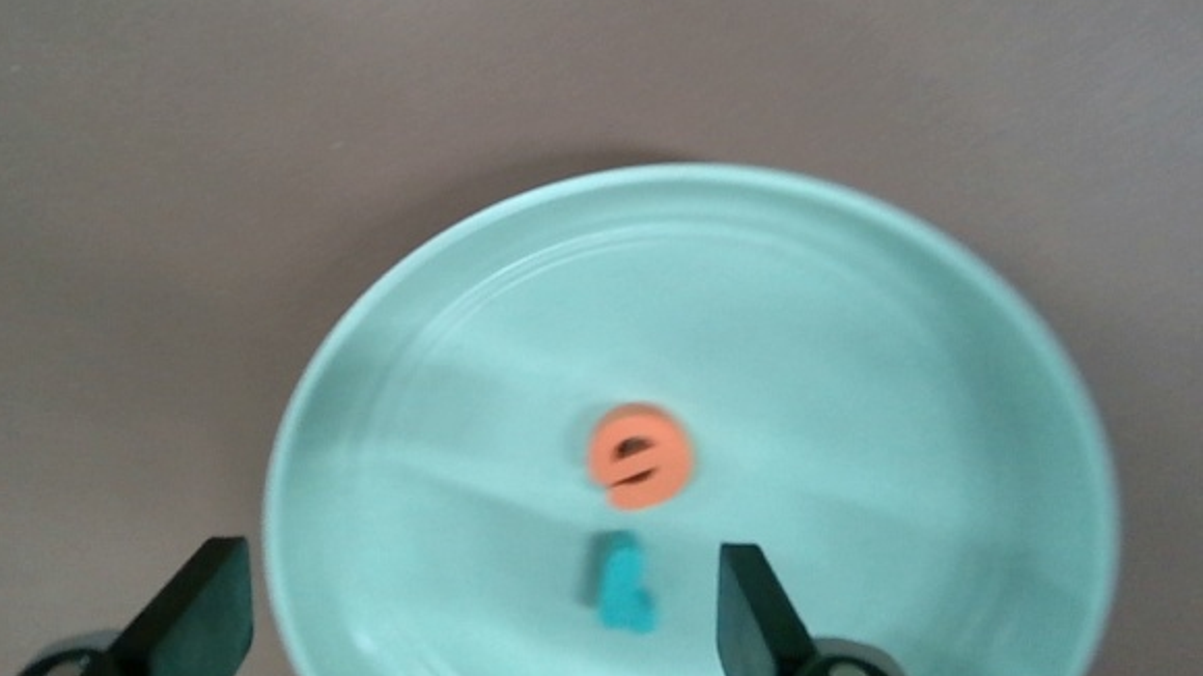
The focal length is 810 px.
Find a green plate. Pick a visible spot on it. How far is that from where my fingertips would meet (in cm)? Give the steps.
Where the fingertips would meet: at (491, 560), depth ≈ 16.4 cm
Green plate: at (872, 368), depth ≈ 19.1 cm
Forward = object depth - fingertip depth = 19.1 - 16.4 = 2.7 cm
Right of the fingertips ≈ 8.9 cm
Down from the fingertips ≈ -3.6 cm
Distance = √(forward² + right² + down²) = √(2.7² + 8.9² + (-3.6)²) = 10.0 cm
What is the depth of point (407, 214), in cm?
20.0
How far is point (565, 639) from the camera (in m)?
0.22
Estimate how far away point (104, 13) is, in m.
0.19
